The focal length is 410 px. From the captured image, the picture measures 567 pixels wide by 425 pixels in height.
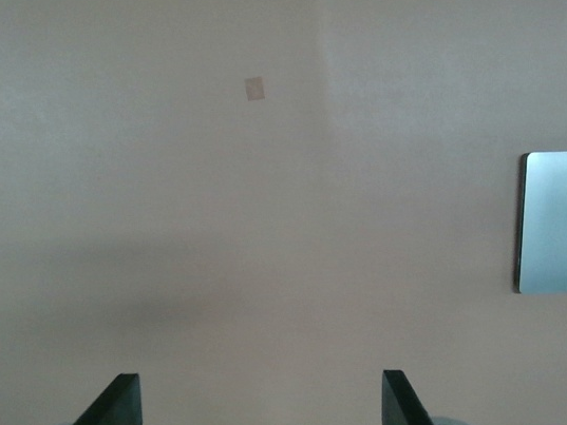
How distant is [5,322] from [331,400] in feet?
1.646

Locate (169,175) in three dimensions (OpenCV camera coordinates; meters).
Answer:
(-0.159, -0.051, 0.576)

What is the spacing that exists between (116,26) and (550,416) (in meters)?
0.872

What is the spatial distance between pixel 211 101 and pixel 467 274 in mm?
447

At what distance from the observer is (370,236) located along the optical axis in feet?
1.943

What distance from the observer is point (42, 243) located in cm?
58.5

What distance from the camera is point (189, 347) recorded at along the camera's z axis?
60.9 centimetres

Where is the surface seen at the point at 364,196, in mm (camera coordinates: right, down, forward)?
(116, -22, 584)

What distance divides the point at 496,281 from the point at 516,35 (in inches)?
13.76

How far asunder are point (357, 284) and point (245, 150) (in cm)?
25.3

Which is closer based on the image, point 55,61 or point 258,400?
point 55,61

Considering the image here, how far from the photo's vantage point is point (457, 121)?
57.3cm

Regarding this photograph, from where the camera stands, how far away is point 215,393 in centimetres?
62.0

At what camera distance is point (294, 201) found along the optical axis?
0.584 m

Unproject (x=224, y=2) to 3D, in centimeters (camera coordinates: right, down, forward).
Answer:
(-7.8, -27.8, 54.8)

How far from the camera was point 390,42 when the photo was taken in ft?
1.830

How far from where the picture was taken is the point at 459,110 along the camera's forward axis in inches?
22.47

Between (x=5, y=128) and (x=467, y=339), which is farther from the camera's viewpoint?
(x=467, y=339)

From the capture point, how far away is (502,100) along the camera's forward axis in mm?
570

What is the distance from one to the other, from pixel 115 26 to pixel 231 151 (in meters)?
0.222
